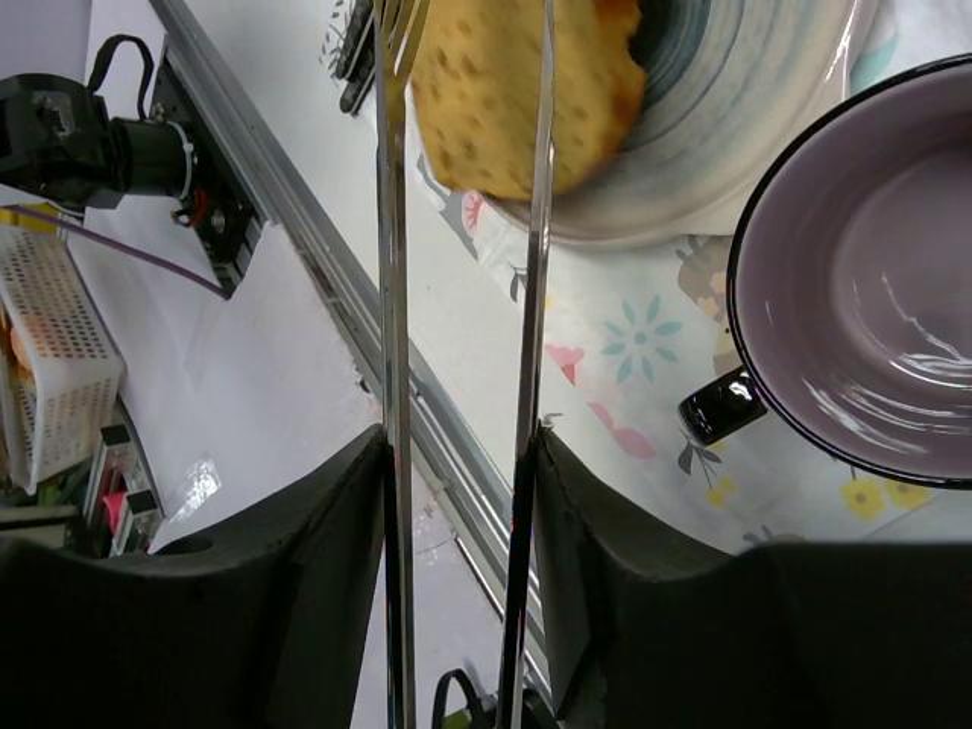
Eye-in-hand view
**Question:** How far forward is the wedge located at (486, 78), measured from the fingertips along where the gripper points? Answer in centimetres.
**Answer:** 13.9 centimetres.

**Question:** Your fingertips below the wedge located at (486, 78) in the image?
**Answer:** Yes.

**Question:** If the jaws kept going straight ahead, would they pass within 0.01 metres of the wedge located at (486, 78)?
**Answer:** no

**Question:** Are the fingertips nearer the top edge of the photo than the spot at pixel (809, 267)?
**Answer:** No.

